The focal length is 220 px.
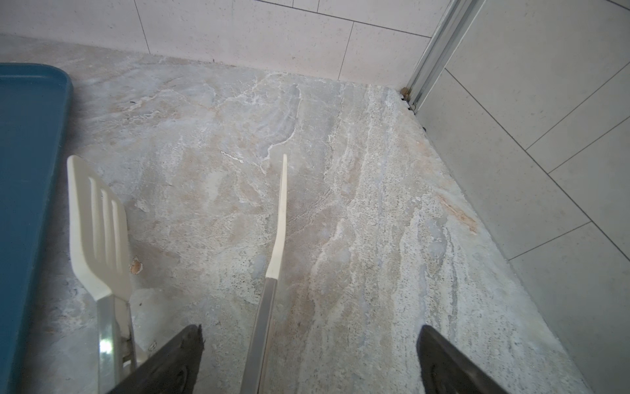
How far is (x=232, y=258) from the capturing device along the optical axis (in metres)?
0.176

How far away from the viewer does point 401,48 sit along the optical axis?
0.383 metres

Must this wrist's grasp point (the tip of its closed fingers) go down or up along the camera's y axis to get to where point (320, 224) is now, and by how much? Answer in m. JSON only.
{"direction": "up", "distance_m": 0.040}

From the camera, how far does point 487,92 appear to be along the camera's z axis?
12.26 inches

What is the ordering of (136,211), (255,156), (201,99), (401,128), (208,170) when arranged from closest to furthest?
(136,211) → (208,170) → (255,156) → (201,99) → (401,128)

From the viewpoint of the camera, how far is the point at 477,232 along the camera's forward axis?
24.1 cm

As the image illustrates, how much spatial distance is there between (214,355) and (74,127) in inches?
9.69

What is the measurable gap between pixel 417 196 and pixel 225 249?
0.702 feet

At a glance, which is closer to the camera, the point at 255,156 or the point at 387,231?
the point at 387,231

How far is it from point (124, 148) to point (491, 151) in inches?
17.48

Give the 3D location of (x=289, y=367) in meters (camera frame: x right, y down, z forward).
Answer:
(-0.009, 0.093, 0.143)

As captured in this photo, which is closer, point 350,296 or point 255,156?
point 350,296

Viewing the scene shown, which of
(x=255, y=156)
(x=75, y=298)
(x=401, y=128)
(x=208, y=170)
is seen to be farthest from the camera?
(x=401, y=128)

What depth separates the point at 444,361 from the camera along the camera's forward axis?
7.5 centimetres

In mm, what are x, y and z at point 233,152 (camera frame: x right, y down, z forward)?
(-76, -60, 238)

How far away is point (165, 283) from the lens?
0.513 feet

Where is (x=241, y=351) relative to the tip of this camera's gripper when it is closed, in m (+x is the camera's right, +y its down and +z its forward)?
(-0.039, 0.033, 0.049)

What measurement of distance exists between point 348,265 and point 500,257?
169mm

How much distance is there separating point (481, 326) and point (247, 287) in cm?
19.5

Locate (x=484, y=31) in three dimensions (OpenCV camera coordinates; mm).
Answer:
(259, -242, 317)

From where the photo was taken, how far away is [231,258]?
175 millimetres

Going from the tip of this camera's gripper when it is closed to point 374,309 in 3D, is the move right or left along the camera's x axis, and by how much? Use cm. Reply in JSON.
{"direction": "right", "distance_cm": 5.7}

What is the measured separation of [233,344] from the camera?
0.144 m

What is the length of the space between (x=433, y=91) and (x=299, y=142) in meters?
0.308

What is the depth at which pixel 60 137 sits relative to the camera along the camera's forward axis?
0.627ft

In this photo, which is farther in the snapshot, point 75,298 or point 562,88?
point 562,88

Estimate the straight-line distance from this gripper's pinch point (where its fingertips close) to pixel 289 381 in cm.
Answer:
6.7
